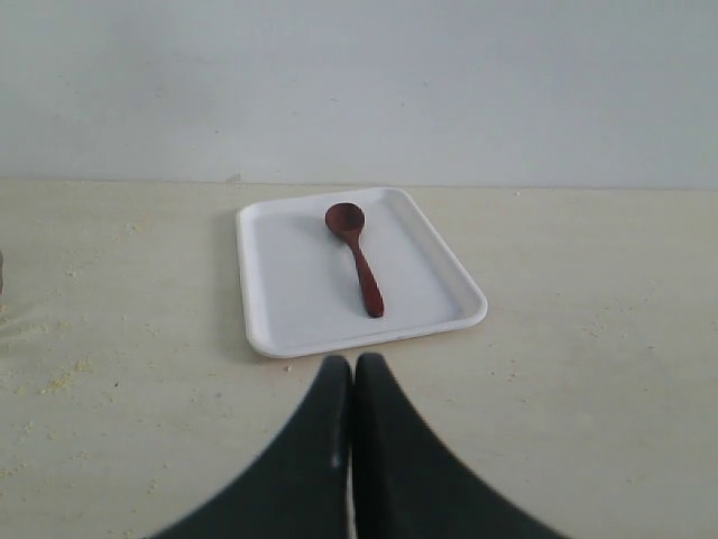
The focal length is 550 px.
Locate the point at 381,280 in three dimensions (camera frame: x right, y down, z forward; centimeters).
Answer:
(2.2, 3.2, 50.2)

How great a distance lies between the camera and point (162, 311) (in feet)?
1.54

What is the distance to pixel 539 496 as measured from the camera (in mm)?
315

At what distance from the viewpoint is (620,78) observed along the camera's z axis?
0.59m

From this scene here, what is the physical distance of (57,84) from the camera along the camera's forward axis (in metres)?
0.64

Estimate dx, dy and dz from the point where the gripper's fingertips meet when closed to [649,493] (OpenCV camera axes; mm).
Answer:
(165, 108, 195)

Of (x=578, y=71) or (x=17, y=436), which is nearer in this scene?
(x=17, y=436)

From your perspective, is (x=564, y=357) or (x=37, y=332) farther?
(x=37, y=332)

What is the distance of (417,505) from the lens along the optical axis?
0.216 ft

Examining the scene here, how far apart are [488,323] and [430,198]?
0.23 meters

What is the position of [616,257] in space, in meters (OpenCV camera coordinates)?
(0.245, 0.012, 0.528)

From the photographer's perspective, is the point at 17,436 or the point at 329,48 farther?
the point at 329,48

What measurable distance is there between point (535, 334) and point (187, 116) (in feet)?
1.49

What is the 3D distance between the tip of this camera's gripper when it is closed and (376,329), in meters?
0.32

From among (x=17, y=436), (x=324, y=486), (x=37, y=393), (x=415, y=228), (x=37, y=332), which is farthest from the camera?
(x=415, y=228)

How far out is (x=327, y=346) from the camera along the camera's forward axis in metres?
0.42

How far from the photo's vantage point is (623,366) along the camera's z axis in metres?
0.40

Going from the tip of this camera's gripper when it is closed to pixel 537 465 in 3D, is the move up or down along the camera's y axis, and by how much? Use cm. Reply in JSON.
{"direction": "down", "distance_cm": 10.0}

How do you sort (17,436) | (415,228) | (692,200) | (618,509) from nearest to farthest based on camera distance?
(618,509), (17,436), (415,228), (692,200)

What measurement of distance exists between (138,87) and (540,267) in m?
0.48

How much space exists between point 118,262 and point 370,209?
0.873 feet

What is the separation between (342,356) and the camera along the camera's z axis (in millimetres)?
416

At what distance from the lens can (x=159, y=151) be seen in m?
0.68

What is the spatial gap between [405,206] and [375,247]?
3.48 inches

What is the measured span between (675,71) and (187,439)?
22.76 inches

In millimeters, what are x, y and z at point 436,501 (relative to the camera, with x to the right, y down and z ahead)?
(10, 31, 67)

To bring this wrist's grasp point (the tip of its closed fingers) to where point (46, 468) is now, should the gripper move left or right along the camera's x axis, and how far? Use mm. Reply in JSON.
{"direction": "left", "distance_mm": 188}
